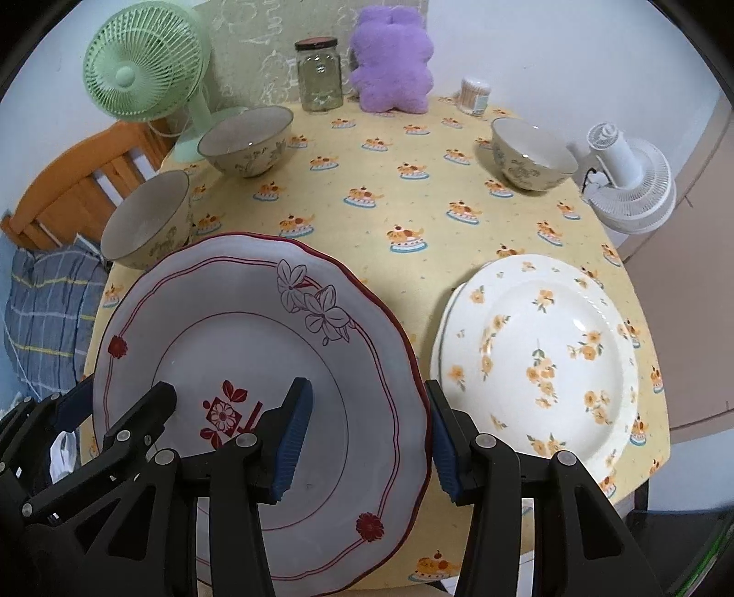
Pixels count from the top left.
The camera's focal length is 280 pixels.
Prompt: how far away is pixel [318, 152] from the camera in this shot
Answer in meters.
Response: ~0.338 meters

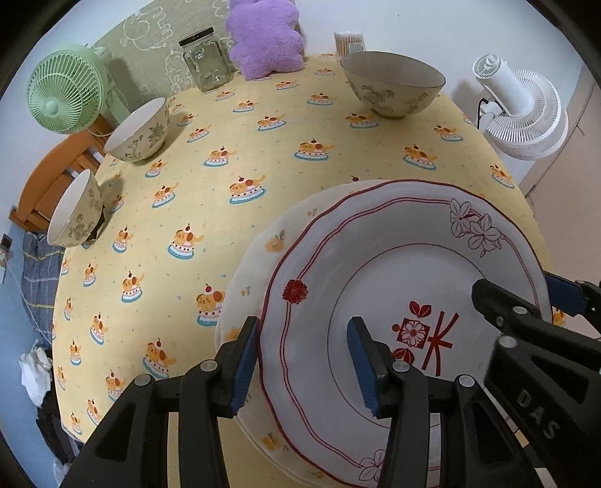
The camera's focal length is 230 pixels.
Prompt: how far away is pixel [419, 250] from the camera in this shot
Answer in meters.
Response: ~0.126 meters

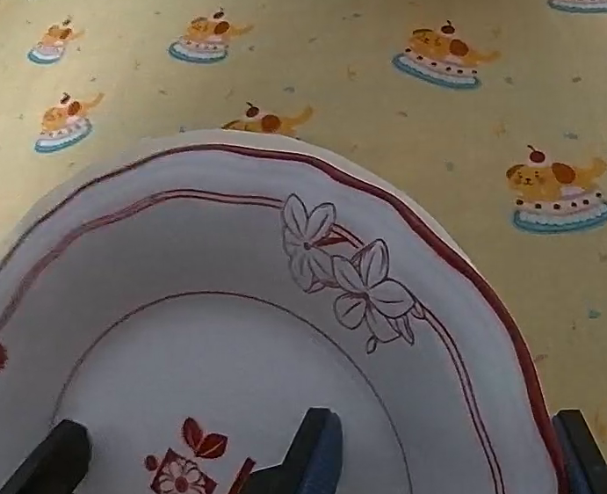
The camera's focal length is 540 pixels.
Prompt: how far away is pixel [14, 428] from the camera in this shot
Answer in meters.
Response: ~0.148 meters

